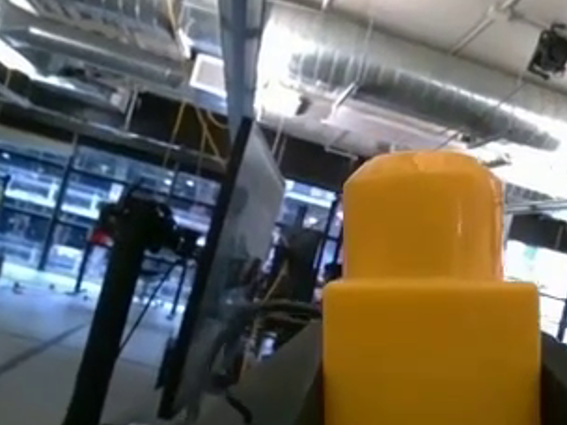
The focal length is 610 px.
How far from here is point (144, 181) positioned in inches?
231.73

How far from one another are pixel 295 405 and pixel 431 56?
167.88 inches

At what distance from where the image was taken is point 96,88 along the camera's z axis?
229.86 inches

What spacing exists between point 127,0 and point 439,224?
446.1cm

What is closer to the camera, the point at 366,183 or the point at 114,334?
the point at 366,183

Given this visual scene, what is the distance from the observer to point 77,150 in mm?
5935

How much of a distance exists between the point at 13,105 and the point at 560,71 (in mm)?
4822

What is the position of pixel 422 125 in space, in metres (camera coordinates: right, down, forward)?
(1.141, -0.707, 4.872)

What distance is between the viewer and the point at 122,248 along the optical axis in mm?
937

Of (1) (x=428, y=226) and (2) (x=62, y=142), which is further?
(2) (x=62, y=142)

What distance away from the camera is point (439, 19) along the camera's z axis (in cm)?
379.8

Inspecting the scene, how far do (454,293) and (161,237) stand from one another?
0.92m

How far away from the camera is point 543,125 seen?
4.03 m

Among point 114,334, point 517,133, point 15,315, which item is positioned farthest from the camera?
point 15,315

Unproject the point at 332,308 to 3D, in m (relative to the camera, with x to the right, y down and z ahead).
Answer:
(0.007, 0.014, 0.085)

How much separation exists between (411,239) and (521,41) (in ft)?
13.32

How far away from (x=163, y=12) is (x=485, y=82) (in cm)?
221.2

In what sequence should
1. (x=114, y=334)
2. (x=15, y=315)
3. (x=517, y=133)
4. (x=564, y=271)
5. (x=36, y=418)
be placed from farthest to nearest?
(x=15, y=315)
(x=564, y=271)
(x=517, y=133)
(x=36, y=418)
(x=114, y=334)

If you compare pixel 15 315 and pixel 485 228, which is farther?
pixel 15 315

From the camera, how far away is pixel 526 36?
11.960 feet

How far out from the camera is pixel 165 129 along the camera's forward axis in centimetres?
591.0

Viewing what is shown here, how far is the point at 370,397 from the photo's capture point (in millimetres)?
81

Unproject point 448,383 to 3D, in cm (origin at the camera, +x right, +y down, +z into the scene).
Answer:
(2.2, 2.3, 7.8)
